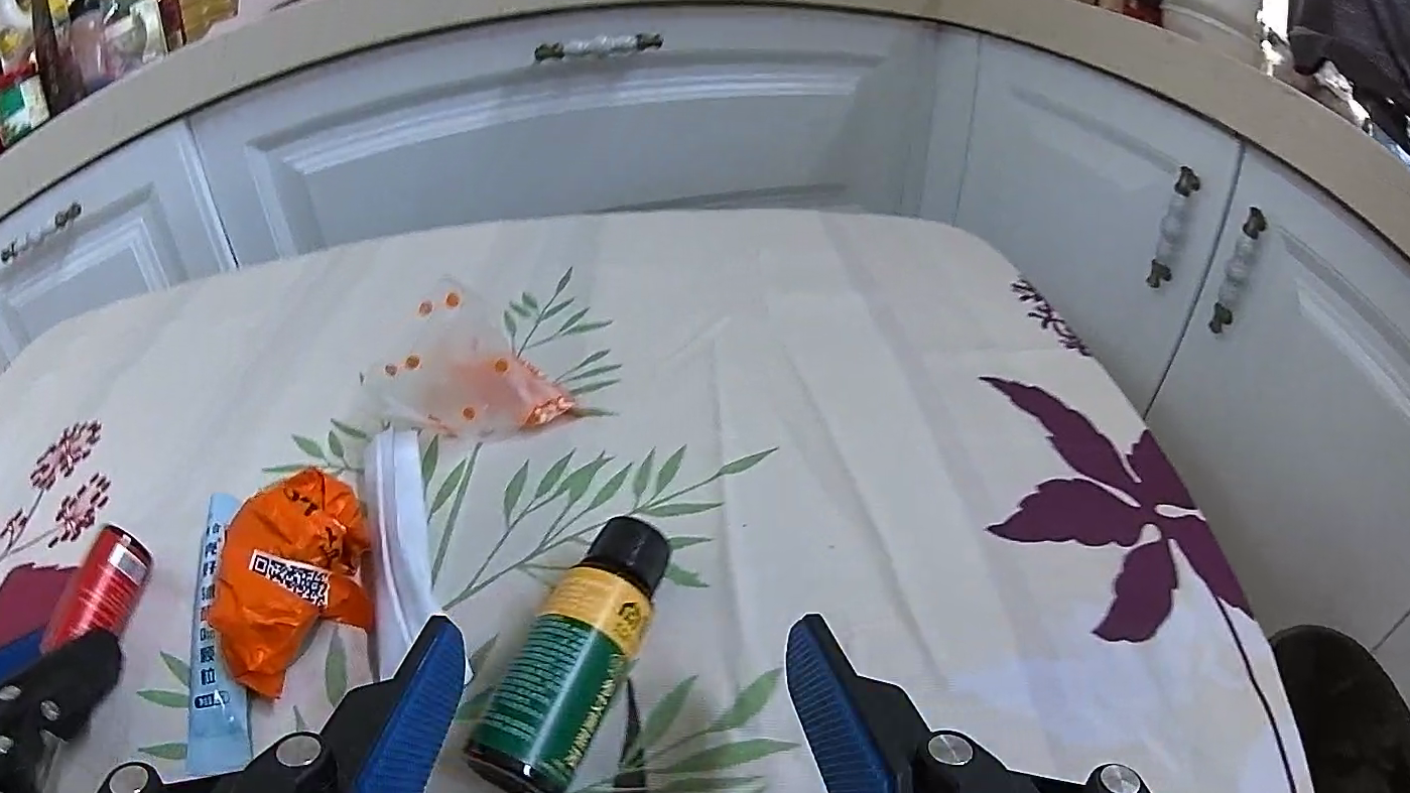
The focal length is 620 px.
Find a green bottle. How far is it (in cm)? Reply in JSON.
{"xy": [543, 714], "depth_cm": 11.6}
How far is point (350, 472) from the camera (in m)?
0.201
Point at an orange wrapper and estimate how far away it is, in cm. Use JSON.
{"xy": [297, 542], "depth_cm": 13.3}
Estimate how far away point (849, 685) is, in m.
0.092
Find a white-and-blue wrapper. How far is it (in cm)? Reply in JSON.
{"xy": [219, 705], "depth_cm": 13.0}
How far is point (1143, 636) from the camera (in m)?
0.130
